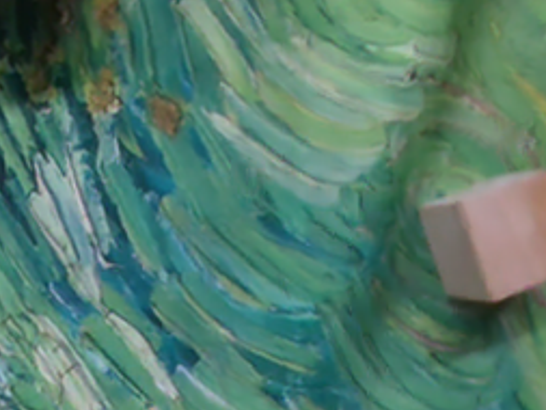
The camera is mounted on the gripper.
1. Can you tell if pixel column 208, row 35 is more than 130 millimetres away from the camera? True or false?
True
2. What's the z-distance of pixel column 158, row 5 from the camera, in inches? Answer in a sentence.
Looking through the camera, pixel column 158, row 5 is about 11.9 inches away.
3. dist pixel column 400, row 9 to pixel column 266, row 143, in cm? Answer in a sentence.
The estimated distance from pixel column 266, row 143 to pixel column 400, row 9 is 6.0 centimetres.
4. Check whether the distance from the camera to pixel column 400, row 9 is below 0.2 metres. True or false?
False
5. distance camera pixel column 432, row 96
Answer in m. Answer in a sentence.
Relative to the camera, pixel column 432, row 96 sits at a depth of 0.322 metres.
